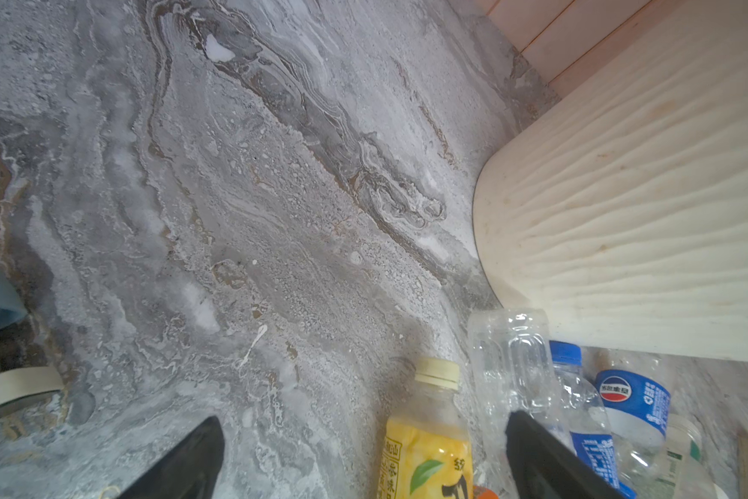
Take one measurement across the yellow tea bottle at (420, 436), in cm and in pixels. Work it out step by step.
True size ≈ 5.2 cm
Edges: (386, 436), (468, 436)
Apparent size = 468 − 386 = 82 px
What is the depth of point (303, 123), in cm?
23.7
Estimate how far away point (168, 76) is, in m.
0.200
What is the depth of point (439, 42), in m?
0.329
